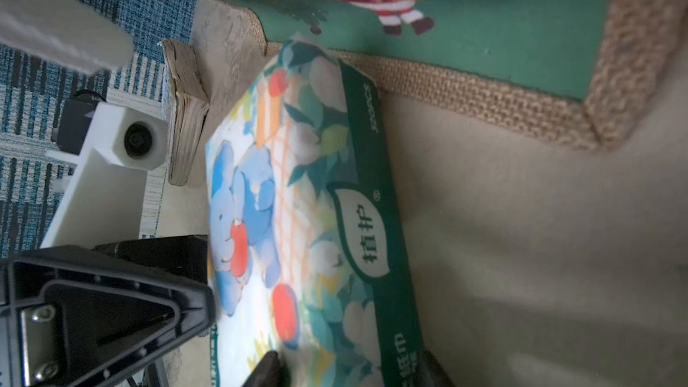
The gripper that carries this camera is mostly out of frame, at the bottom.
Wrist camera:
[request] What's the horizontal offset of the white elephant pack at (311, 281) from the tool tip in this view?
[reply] Left: 1.2 cm
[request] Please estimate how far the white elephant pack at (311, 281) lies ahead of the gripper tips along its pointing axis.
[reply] 1.0 cm
